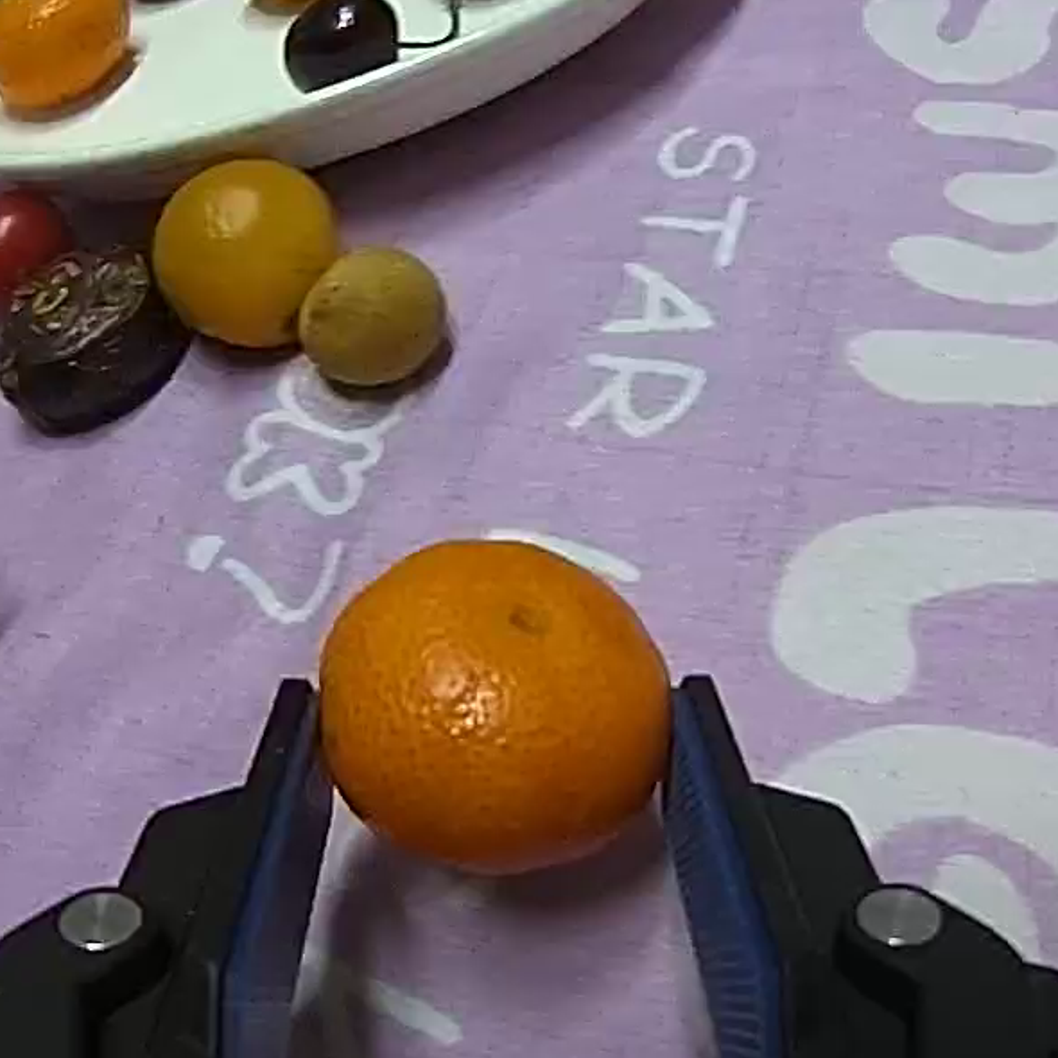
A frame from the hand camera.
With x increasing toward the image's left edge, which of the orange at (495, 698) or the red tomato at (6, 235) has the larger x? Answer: the red tomato
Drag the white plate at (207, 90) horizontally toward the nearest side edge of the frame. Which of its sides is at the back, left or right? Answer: right
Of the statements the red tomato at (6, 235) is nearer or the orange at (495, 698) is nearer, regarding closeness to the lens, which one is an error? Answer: the red tomato is nearer
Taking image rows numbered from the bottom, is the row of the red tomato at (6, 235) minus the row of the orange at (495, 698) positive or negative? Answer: positive
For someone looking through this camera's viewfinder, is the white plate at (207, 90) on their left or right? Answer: left
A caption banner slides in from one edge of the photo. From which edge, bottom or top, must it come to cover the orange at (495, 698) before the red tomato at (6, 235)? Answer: bottom
